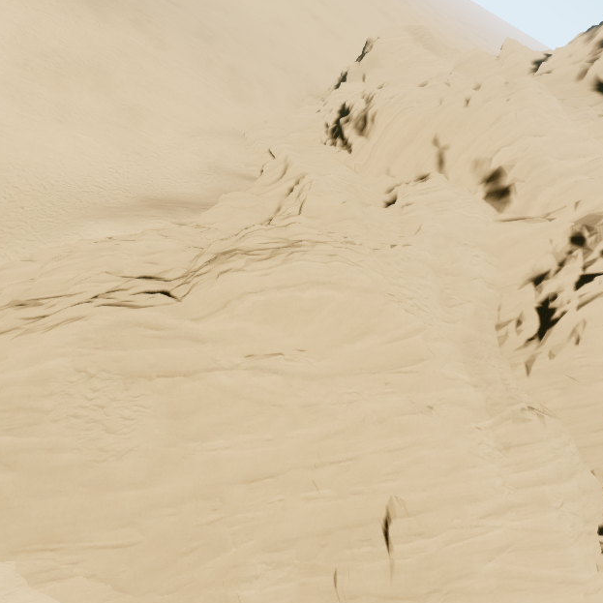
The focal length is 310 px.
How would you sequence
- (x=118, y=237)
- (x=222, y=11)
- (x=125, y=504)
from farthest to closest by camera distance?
(x=222, y=11) → (x=118, y=237) → (x=125, y=504)

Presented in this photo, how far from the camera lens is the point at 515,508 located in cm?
1449

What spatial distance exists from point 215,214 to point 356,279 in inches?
495

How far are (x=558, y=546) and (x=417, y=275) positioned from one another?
1381 cm

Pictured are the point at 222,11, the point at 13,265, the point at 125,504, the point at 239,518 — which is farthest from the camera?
the point at 222,11

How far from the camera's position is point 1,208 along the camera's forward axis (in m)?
22.4

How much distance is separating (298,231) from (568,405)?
60.8ft

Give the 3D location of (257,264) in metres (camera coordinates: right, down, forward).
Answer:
(-1.84, -1.55, 13.05)

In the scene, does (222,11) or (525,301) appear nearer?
(525,301)

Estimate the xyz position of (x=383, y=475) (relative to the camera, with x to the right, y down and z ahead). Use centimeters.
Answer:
(369, 782, 1397)

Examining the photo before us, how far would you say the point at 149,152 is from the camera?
30.9 meters

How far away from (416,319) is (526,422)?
8.82 meters

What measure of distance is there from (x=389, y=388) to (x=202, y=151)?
31.9 m

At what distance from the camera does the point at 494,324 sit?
2026cm

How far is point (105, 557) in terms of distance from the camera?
428 inches

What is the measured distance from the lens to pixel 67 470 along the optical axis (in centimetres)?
1028

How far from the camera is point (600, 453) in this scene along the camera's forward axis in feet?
59.2

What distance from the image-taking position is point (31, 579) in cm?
1508

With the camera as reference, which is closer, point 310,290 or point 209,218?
point 310,290

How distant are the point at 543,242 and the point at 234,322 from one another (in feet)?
69.6

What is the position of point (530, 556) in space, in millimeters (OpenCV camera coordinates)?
(10261, 11393, 13978)

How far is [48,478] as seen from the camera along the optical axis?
405 inches
